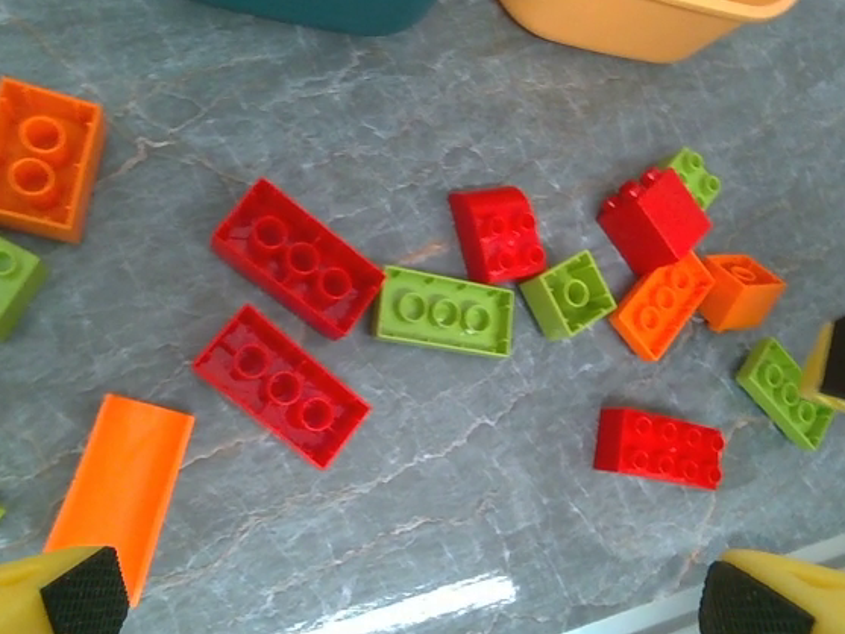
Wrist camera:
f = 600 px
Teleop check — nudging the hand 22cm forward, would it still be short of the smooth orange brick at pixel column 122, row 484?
no
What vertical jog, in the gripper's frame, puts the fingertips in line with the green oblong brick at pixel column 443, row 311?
down 0.027m
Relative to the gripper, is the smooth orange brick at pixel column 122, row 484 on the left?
yes
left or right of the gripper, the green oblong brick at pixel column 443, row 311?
right
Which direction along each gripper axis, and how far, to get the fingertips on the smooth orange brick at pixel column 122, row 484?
left 0.100m, down 0.057m and forward 0.094m
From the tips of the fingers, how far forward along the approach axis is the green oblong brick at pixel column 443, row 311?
0.182m
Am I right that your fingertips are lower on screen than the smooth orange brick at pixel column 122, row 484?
yes
